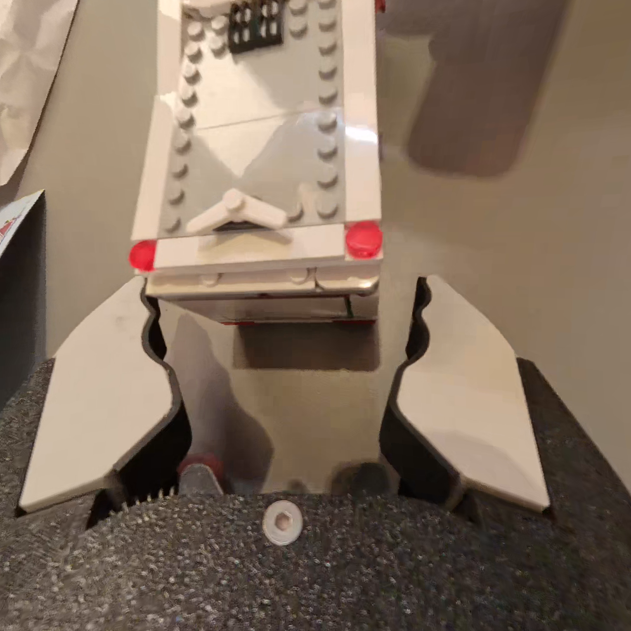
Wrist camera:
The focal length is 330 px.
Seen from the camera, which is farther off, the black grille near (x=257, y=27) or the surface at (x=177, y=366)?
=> The surface at (x=177, y=366).
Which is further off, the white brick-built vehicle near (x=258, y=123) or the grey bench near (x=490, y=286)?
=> The grey bench.
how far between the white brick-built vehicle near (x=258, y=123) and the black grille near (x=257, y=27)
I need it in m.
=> 0.031 metres.
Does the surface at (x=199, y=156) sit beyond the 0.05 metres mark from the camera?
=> Yes.
